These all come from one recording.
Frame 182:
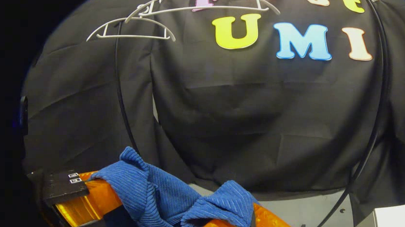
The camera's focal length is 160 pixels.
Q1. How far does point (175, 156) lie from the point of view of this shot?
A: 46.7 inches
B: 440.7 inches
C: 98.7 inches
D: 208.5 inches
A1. A

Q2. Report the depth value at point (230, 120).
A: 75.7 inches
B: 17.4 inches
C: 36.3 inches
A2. C

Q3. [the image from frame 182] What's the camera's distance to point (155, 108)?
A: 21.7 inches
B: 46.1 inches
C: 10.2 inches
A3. B

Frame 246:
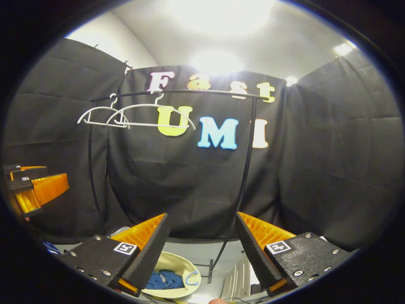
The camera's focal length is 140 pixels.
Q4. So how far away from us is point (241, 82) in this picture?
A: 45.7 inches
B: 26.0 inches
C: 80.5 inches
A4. A

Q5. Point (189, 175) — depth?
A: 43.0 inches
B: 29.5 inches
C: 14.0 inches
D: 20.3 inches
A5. A

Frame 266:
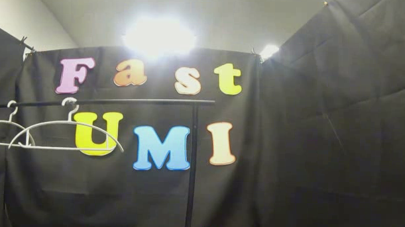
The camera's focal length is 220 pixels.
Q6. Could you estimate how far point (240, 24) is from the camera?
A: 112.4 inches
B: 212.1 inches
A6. A

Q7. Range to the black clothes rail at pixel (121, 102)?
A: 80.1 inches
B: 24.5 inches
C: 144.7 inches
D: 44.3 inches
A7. B

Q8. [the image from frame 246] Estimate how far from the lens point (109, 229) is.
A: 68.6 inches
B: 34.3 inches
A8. B

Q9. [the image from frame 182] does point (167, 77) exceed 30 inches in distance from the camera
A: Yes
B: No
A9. A

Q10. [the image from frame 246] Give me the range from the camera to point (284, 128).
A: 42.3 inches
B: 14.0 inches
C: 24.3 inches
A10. A

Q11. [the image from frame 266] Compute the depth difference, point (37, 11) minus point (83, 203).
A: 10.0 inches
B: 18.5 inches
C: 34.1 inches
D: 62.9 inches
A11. C

